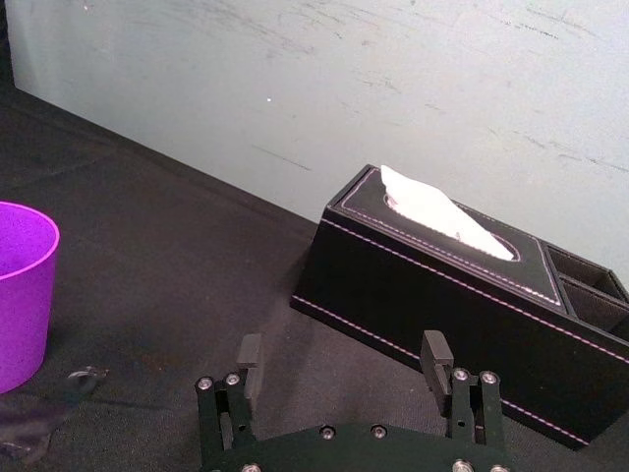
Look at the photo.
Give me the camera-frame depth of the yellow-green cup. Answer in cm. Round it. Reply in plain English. No yellow-green cup in view, so I can't say.
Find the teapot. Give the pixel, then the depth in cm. There isn't a teapot in this view.
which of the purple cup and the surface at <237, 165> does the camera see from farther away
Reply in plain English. Of the purple cup and the surface at <237, 165>, the one farther from the camera is the surface at <237, 165>.
